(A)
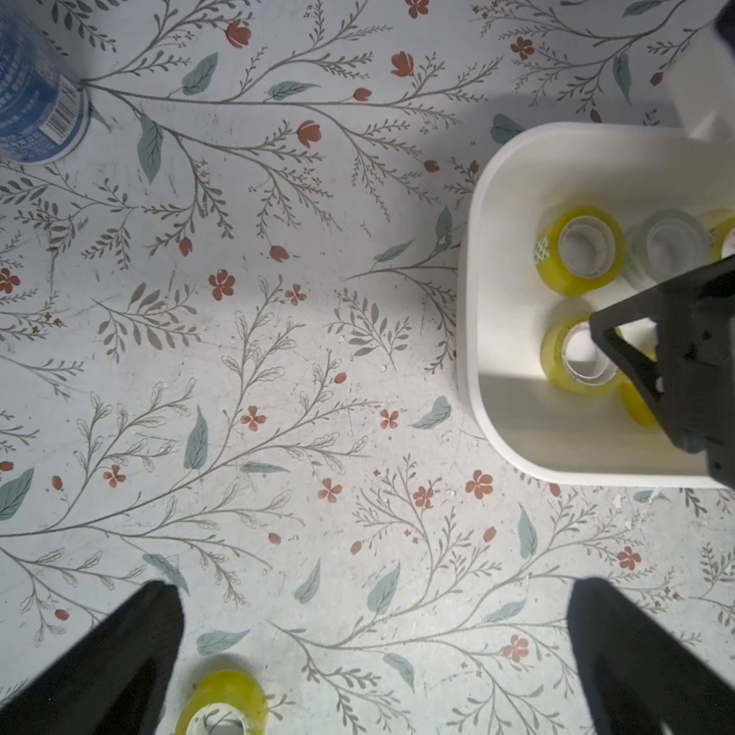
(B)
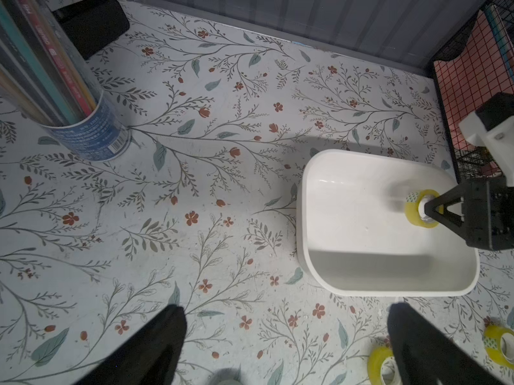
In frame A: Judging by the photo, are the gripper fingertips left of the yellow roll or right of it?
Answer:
left
